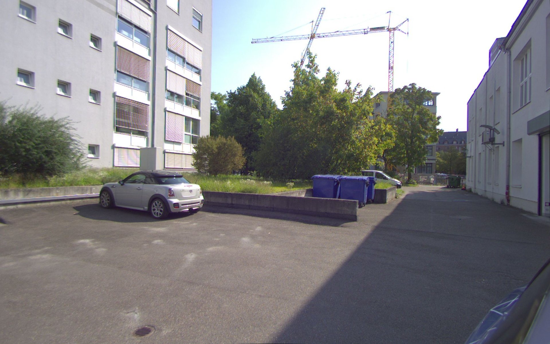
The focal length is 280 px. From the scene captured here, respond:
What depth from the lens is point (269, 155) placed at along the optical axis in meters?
19.3

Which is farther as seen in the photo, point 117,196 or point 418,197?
point 418,197

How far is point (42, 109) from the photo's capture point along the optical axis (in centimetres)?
1406

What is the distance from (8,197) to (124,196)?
3.14 meters

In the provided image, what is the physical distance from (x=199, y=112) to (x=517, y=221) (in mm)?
22967

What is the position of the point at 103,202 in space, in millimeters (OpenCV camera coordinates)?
(-5640, 1083, 9565)

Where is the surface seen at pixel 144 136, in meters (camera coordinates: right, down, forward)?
(-8.92, -2.19, 19.98)

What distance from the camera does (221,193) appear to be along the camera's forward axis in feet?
34.3

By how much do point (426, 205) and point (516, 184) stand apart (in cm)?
528

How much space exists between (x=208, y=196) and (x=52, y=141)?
18.1ft

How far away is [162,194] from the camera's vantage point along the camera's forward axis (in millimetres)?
8380

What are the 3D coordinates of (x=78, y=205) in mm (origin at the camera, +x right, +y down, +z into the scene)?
(-6412, 1188, 9447)

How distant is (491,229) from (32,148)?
45.7 ft

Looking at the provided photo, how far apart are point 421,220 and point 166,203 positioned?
8.01 m

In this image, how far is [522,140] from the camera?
48.7 feet

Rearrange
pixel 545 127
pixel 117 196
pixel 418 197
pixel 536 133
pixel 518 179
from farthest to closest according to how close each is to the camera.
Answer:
pixel 418 197 → pixel 518 179 → pixel 536 133 → pixel 545 127 → pixel 117 196

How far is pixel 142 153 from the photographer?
42.9 feet

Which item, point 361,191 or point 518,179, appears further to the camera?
point 518,179

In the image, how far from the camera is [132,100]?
745 inches

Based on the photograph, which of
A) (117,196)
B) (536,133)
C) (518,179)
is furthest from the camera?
(518,179)

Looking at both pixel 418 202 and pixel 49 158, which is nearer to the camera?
pixel 49 158

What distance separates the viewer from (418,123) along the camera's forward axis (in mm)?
40435

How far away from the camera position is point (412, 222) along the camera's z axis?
28.4 feet
